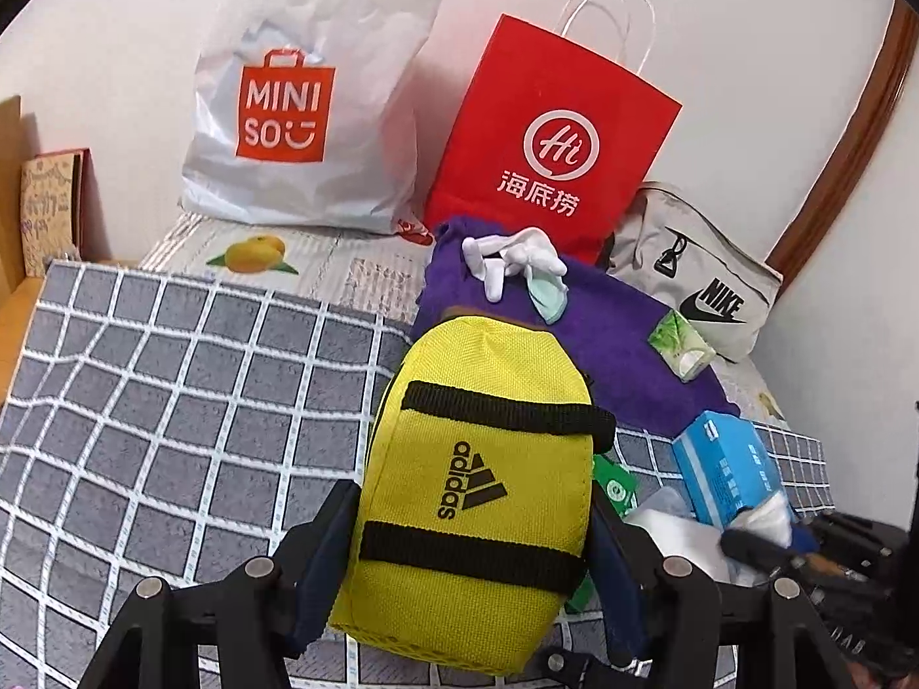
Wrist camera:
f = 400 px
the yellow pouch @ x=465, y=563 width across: 2.5 inches.
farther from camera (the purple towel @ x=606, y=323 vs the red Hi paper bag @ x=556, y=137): The purple towel.
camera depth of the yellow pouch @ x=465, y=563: 3.8 inches.
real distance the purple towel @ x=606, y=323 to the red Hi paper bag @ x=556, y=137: 8.8 inches.
